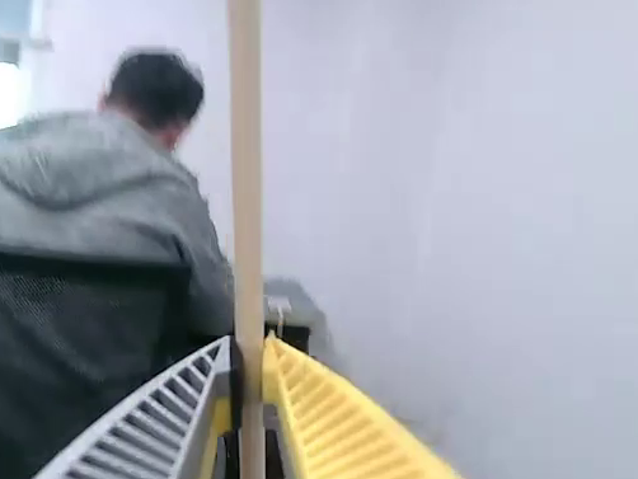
spatial distance the spot at 59,397 to the spot at 37,75 (m) ... 1.71
distance camera to the spot at 403,336 (m) ... 1.60
the spot at 453,186 camera depth (m) ... 1.47
